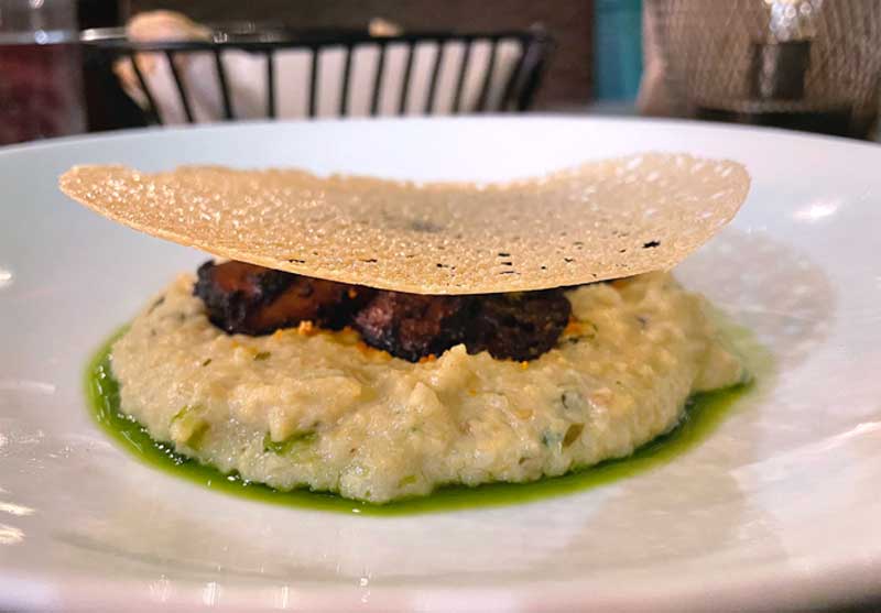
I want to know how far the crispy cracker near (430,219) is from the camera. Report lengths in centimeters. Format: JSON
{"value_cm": 28}
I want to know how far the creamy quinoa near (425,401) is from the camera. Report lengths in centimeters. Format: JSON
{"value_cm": 23}
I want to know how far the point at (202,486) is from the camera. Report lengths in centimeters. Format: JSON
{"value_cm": 23}
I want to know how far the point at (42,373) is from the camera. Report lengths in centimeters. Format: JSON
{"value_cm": 27}
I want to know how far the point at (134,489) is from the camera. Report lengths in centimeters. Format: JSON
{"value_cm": 22}
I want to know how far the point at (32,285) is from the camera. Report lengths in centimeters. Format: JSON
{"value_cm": 30}
